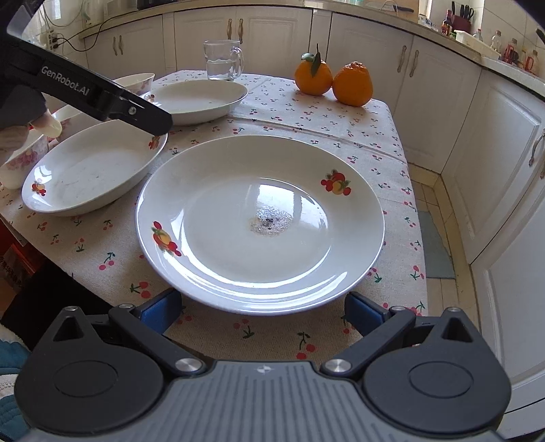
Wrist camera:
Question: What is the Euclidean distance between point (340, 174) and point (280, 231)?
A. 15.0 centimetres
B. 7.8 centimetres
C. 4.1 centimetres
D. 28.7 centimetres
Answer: B. 7.8 centimetres

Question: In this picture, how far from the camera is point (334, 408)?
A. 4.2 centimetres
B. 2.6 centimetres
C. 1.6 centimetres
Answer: A. 4.2 centimetres

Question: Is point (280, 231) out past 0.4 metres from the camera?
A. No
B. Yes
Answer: A. No

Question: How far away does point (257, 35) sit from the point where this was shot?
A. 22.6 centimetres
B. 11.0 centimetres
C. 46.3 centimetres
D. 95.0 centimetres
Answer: D. 95.0 centimetres

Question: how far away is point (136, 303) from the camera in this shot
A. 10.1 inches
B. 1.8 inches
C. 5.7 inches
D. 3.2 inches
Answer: C. 5.7 inches

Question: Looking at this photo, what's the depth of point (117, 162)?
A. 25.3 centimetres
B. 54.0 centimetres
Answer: A. 25.3 centimetres

